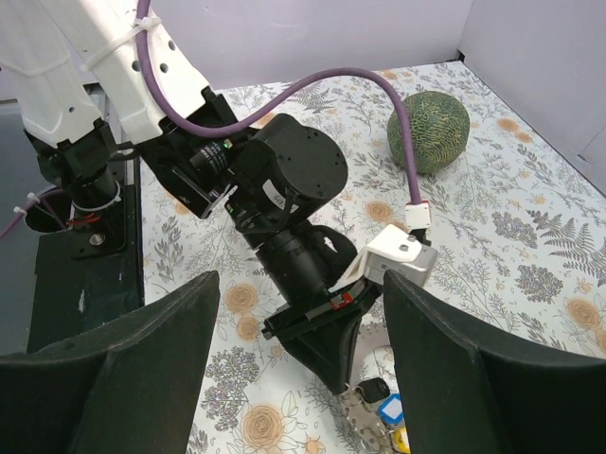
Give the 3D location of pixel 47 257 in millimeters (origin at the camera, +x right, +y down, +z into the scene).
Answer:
(-333, 35, 480)

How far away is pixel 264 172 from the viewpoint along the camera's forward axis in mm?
263

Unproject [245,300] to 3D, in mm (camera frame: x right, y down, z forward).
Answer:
(-70, 84, 454)

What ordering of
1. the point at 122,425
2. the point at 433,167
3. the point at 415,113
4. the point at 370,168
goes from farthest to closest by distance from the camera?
the point at 370,168 > the point at 433,167 > the point at 415,113 > the point at 122,425

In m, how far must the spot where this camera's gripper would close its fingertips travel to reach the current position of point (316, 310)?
0.153

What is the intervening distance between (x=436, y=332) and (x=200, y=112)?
258mm

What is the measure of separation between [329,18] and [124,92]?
0.615 m

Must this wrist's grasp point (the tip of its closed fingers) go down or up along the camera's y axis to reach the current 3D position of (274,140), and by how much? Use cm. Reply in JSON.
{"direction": "up", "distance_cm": 7.9}

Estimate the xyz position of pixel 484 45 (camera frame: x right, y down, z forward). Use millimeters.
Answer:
(393, -403, 799)

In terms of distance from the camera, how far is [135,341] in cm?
7.9

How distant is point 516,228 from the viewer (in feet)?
1.775

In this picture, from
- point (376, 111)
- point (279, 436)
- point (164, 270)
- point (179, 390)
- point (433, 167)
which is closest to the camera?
point (179, 390)

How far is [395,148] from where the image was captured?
0.563 metres

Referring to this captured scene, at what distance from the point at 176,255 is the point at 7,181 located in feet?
1.037

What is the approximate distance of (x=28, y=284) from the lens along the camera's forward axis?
0.457m

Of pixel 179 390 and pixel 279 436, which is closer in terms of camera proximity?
pixel 179 390

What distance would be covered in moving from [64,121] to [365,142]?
0.445 meters

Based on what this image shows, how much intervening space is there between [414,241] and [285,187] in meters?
0.102

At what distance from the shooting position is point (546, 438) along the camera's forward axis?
0.179 feet

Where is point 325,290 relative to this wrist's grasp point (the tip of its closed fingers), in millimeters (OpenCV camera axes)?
(18, 27, 136)

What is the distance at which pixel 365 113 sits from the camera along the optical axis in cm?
70.2

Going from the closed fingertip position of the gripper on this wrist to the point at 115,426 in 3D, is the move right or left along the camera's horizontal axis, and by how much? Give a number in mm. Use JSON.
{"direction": "left", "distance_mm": 34}

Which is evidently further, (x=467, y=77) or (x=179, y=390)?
(x=467, y=77)

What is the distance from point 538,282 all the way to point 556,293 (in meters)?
0.024

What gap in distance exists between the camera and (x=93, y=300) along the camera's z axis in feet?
1.467

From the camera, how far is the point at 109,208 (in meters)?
0.522
